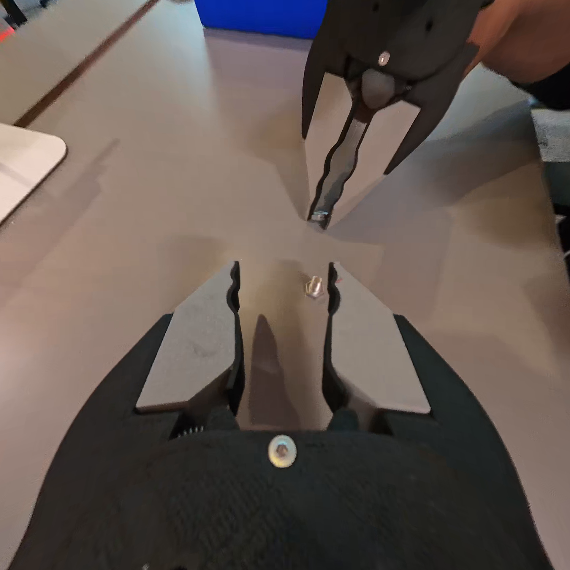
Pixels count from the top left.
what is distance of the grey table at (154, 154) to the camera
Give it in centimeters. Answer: 26.6 cm.
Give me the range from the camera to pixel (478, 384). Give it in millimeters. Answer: 170 mm.
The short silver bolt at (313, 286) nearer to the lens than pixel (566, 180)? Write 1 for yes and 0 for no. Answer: 1
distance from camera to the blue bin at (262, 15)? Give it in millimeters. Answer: 347 mm.
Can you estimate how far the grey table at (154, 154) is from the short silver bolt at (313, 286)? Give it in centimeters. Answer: 23.5 cm.
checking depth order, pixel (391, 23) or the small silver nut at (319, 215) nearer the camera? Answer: Pixel (391, 23).
